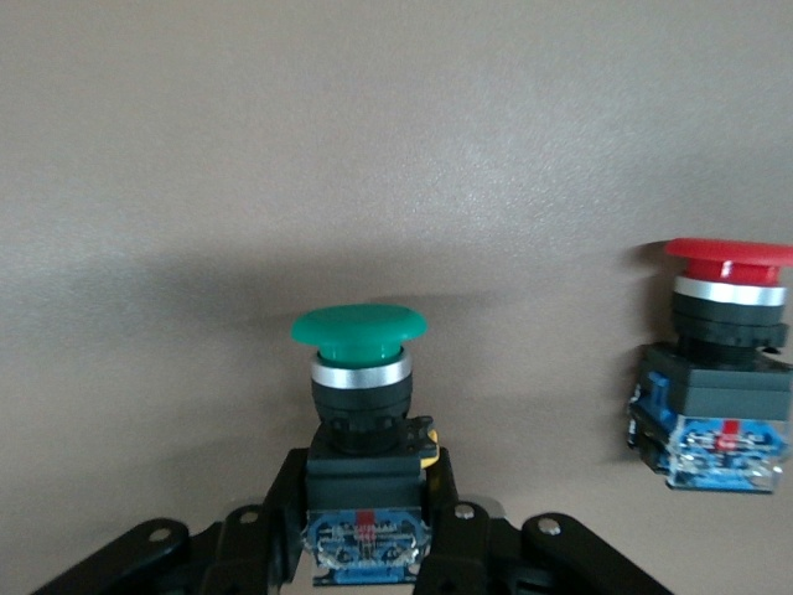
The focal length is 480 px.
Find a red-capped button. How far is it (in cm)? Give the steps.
Location: (722, 260)
Opposite edges: (727, 281), (730, 240)
Span in the image = sqrt((730 - 727)**2 + (281 - 240)**2) = 41 px
Physical span ~ 1.2 cm
Distance = focal length * physical span / span in the image = 480 * 1.2 / 41 = 14.0 cm
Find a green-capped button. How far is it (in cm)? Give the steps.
Location: (356, 335)
Opposite edges: (291, 335), (420, 335)
Span in the image = 420 - 291 = 129 px
Physical span ~ 3.5 cm
Distance = focal length * physical span / span in the image = 480 * 3.5 / 129 = 13.0 cm
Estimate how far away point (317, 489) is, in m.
0.131
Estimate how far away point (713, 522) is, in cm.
17.7
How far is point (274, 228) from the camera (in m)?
0.161
